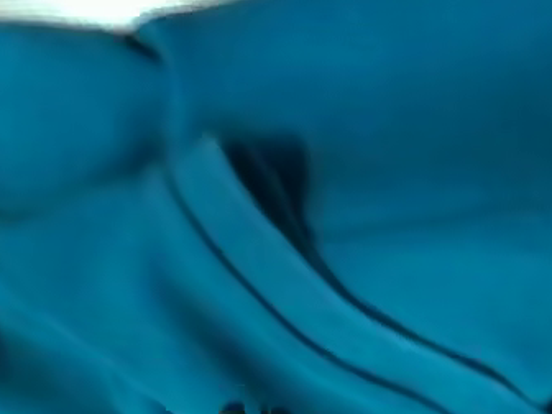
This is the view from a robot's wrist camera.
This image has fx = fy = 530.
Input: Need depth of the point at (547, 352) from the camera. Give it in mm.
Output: 163 millimeters.
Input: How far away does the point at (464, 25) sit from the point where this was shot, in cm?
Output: 15.1 centimeters.
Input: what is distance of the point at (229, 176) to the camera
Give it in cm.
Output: 18.6 centimeters.
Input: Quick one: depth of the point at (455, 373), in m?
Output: 0.173 meters.
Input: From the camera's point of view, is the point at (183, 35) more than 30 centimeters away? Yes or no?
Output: No.
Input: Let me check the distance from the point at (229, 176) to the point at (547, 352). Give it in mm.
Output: 116 millimeters.
